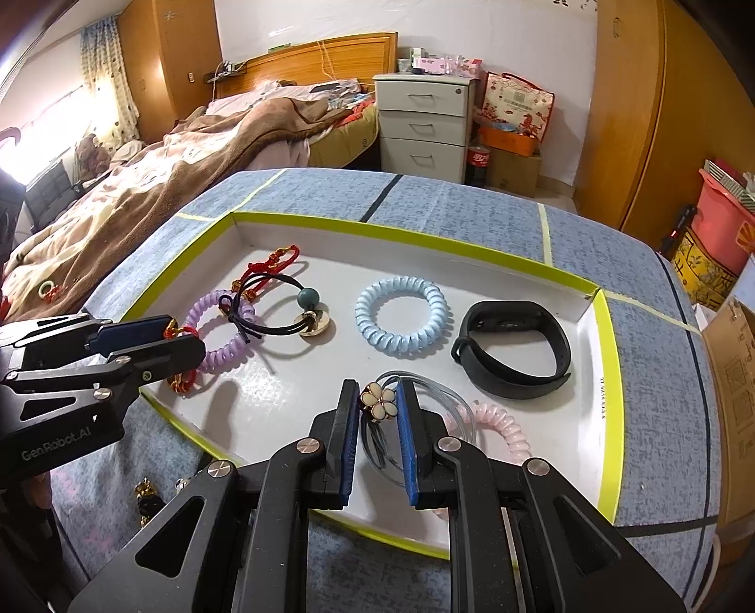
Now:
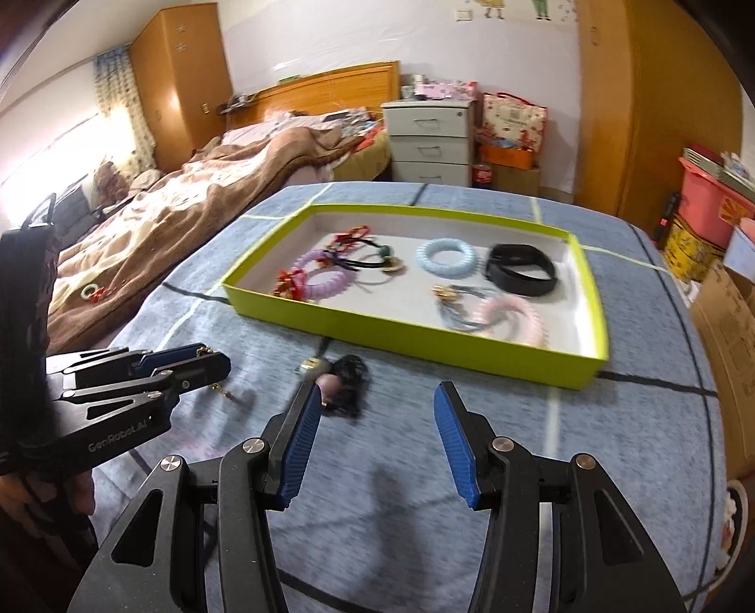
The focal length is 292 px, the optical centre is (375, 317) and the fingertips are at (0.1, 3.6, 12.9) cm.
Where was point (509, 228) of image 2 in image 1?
[505, 269]
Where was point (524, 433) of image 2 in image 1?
out of view
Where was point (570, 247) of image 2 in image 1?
[593, 306]
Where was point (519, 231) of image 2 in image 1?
[521, 275]
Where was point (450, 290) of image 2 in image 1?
[388, 392]
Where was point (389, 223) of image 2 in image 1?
[330, 243]
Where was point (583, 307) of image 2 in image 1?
[597, 414]
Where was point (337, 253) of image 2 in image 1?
[239, 300]
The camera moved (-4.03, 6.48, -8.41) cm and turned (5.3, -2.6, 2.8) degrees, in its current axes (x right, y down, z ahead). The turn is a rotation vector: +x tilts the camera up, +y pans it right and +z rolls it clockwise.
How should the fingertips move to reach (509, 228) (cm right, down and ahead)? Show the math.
Same point in image 1: (505, 269)
Lens distortion: too large to triangulate
Depth ≈ 24.0 cm
Right of the camera ≈ 12.4 cm
Down from the camera ≈ -8.2 cm
From the fingertips = (right, down, depth) - fingertips = (12.4, -8.2, 24.0) - (0.1, 3.6, 12.9) = (12.3, -11.8, 11.1) cm
If I closed now, would that point be between the fingertips? no
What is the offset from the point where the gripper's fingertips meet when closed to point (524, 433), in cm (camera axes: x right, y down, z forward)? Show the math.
Same point in image 1: out of view, so can't triangulate
Depth ≈ 13.6 cm
Right of the camera ≈ 8.2 cm
Down from the camera ≈ 6.4 cm
From the fingertips = (right, down, depth) - fingertips = (8.2, 6.4, 13.6) - (0.1, 3.6, 12.9) = (8.1, 2.8, 0.7) cm
If I closed now, would that point be between the fingertips? no
